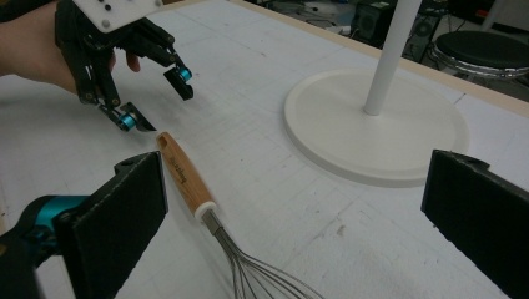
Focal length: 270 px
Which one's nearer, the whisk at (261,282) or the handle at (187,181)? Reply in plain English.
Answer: The whisk is the nearer one.
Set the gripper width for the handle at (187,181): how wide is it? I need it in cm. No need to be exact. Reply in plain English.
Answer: About 2 centimeters.
